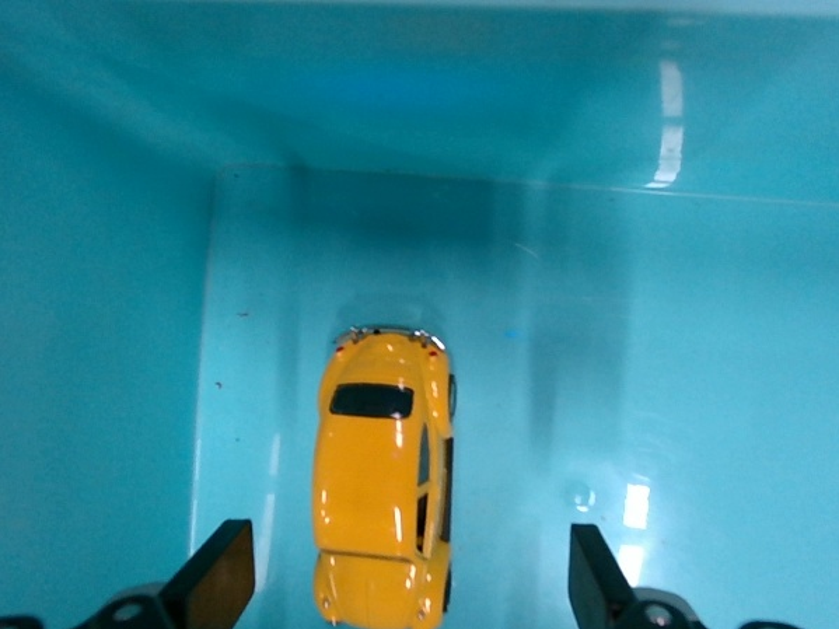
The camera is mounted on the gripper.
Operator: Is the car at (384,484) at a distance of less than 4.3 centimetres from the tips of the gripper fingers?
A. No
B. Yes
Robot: B
